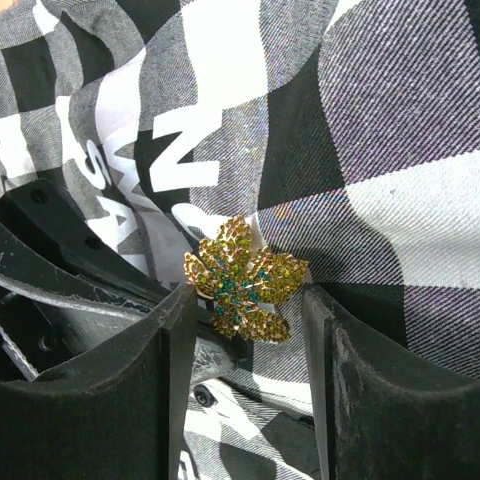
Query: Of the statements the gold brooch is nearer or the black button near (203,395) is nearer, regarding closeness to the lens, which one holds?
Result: The gold brooch is nearer
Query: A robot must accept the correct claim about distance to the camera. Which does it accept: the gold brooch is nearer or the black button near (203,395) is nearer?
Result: The gold brooch is nearer
